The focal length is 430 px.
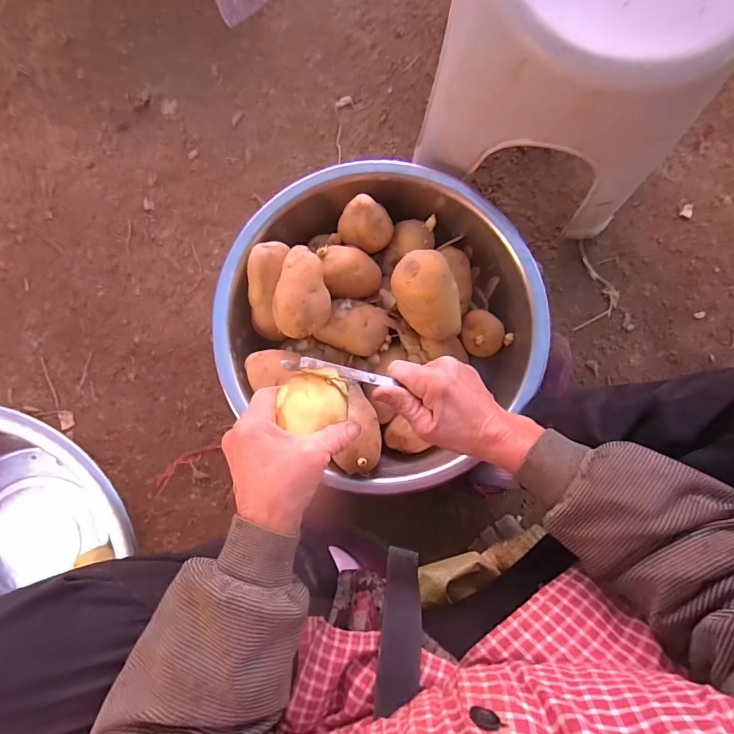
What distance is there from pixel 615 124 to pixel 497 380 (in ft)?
0.98

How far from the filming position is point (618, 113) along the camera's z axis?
381mm

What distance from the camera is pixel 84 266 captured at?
639 millimetres

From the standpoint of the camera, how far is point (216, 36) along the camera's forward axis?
2.116ft

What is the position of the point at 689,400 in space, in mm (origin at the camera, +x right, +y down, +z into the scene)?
(269, 28, 357)

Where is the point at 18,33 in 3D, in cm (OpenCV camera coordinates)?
(-52.3, -50.0, 64.2)

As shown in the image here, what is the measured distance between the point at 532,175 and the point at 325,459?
56.0 cm

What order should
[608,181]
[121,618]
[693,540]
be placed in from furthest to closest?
[608,181] → [121,618] → [693,540]

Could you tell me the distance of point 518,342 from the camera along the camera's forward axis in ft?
1.80

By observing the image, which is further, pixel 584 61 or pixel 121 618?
pixel 584 61

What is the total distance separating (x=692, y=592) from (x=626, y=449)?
0.10m

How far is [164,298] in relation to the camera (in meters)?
0.63

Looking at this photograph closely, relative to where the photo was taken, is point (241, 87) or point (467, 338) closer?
point (467, 338)

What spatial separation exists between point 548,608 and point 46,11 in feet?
3.27

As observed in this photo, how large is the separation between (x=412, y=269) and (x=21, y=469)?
2.159ft

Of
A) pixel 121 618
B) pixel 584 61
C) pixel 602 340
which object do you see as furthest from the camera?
pixel 602 340

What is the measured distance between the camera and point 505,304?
570mm

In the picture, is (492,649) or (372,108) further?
(372,108)

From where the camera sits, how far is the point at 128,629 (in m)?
0.31

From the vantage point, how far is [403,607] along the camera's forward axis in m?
0.36

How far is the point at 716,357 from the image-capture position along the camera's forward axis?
0.63 meters

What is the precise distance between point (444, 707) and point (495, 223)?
1.553 feet

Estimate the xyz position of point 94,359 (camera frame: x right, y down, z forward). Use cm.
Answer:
(-40.5, -1.2, 63.8)
